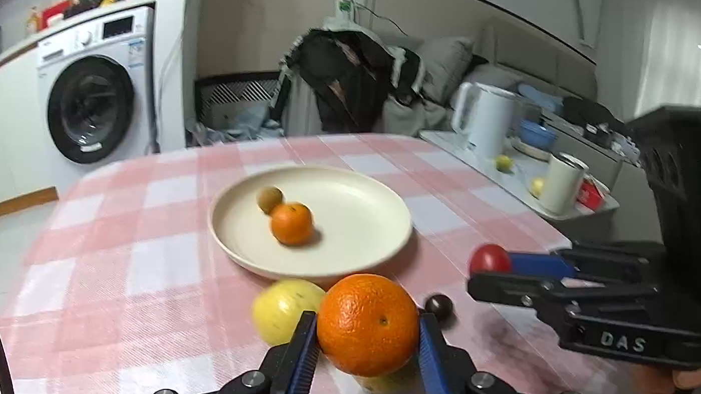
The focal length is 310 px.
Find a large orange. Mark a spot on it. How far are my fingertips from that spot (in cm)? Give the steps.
Where the fingertips would meet: at (367, 320), depth ≈ 13.1 cm
Large orange: at (366, 331), depth ≈ 9.6 cm
Forward = object depth − fingertip depth = 9.6 − 13.1 = -3.5 cm
Right of the fingertips ≈ 0.0 cm
Down from the fingertips ≈ -0.5 cm
Distance = √(forward² + right² + down²) = √((-3.5)² + 0.0² + (-0.5)²) = 3.5 cm
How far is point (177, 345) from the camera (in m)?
0.176
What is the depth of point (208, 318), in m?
0.200
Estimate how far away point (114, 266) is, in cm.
21.8
